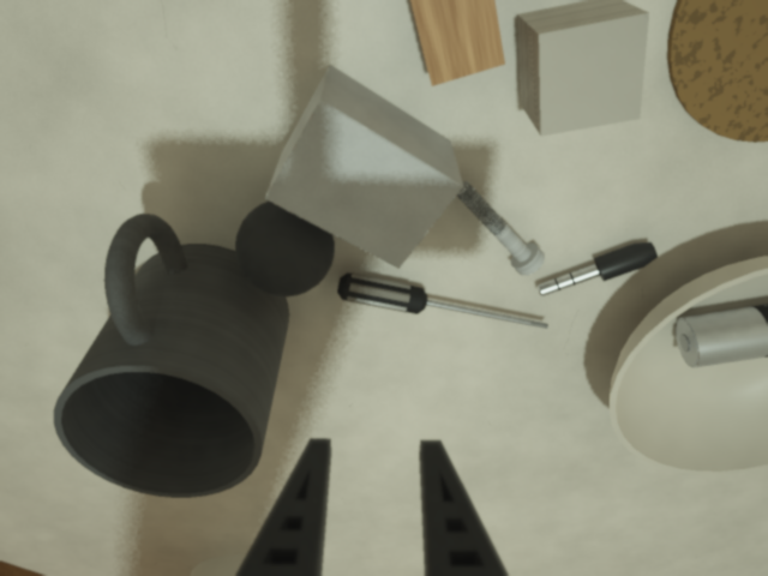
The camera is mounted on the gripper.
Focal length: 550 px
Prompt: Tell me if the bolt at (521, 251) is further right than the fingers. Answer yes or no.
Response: yes

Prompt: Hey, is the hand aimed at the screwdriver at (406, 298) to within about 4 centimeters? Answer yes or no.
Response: no

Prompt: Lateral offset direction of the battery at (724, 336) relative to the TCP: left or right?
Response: right

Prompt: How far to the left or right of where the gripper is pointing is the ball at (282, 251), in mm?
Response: left 39 millimeters

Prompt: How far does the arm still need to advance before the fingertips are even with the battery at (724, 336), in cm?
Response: approx. 13.1 centimeters

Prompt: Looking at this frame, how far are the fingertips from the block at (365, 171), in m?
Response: approx. 0.111 meters

